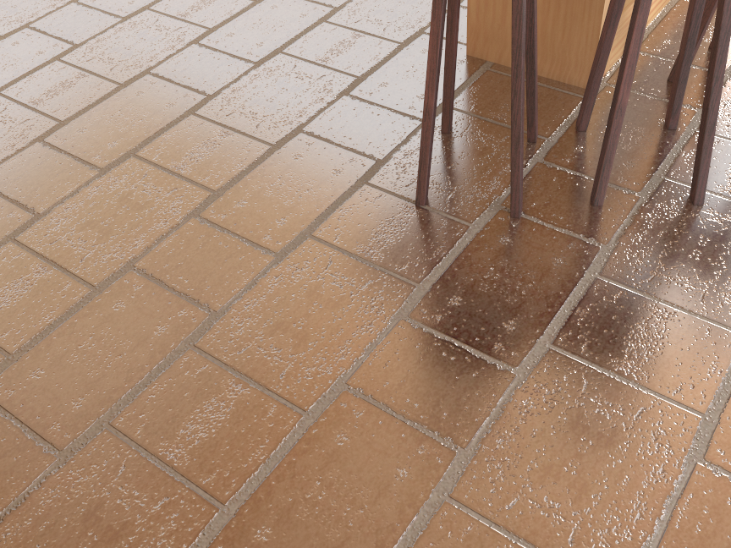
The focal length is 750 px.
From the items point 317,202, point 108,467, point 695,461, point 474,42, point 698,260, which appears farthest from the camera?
point 474,42

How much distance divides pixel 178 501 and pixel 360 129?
149 centimetres

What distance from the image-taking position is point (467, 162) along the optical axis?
254cm

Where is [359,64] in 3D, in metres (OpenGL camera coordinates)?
(-0.03, 0.85, -3.03)

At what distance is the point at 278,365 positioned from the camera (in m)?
2.00

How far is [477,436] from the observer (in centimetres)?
180

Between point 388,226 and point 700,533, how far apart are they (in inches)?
47.9

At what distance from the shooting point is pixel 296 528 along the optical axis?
1.68 m

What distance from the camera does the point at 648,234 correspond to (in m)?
2.23

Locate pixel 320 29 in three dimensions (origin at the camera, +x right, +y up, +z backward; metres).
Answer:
(-0.20, 1.06, -3.26)

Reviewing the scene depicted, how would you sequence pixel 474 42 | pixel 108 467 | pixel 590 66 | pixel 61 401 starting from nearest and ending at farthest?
1. pixel 108 467
2. pixel 61 401
3. pixel 590 66
4. pixel 474 42

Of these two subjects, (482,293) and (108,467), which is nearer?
(108,467)

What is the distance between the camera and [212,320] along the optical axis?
2131 millimetres

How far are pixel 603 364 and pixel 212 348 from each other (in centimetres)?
104

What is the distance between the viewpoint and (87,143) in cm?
279

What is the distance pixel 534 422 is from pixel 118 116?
1.99m

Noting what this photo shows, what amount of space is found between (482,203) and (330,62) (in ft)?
3.50

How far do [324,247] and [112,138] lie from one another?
3.43ft

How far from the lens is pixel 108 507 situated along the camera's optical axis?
1749 millimetres

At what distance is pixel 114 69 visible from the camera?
10.3 feet

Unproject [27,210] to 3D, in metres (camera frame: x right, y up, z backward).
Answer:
(-1.13, 0.21, -2.54)

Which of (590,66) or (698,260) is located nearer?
(698,260)

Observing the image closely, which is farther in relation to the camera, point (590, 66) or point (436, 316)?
point (590, 66)
